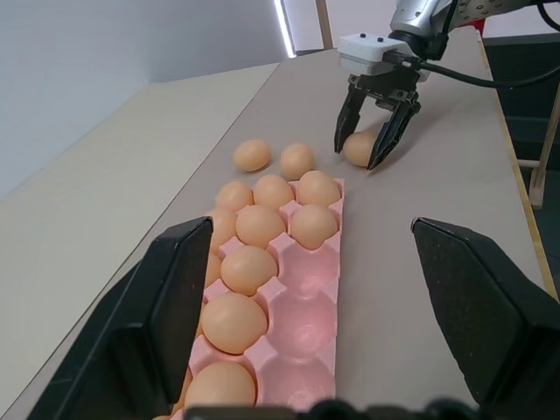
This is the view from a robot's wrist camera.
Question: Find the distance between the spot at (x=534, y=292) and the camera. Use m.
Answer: The spot at (x=534, y=292) sits about 0.065m away.

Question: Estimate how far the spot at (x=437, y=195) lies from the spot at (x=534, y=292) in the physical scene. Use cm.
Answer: It's about 27.2cm.

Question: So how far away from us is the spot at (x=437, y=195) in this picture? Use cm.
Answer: Somewhere near 31.7cm.

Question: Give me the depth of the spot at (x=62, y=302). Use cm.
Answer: The depth is 34.9cm.

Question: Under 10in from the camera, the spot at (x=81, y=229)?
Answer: no

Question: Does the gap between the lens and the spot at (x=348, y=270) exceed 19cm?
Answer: yes

